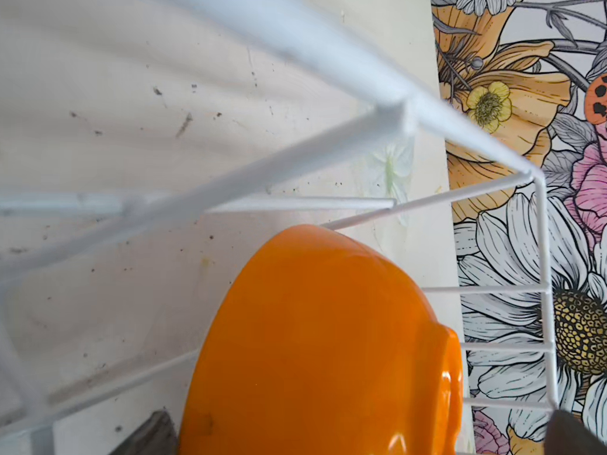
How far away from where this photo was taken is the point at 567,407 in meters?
0.48

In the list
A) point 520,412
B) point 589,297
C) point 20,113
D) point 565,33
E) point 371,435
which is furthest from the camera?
point 520,412

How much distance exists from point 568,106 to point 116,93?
475mm

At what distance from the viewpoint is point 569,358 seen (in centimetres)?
46.6

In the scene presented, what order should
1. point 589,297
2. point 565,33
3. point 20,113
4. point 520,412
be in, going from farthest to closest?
point 520,412
point 589,297
point 565,33
point 20,113

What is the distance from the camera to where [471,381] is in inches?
21.67

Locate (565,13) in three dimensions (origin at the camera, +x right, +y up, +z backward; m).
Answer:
(0.301, 0.230, -0.402)

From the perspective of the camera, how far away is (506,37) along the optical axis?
444 mm

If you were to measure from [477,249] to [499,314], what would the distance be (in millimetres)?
89

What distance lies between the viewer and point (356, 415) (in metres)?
0.08

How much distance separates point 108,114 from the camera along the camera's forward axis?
0.14m

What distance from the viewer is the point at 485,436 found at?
553 mm

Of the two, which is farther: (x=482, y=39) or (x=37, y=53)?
(x=482, y=39)

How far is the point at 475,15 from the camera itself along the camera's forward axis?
46.0 cm

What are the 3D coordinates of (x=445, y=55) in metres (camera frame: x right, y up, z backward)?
(0.190, 0.214, -0.492)

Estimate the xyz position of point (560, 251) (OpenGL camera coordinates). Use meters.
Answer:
(0.323, -0.028, -0.451)

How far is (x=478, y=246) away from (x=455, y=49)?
247 mm

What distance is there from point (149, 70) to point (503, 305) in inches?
19.94

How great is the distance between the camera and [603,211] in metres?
0.41

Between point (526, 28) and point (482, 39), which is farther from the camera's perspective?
point (482, 39)

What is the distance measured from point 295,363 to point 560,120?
480 mm

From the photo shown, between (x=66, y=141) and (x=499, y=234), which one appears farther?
(x=499, y=234)

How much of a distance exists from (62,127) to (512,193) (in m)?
0.48
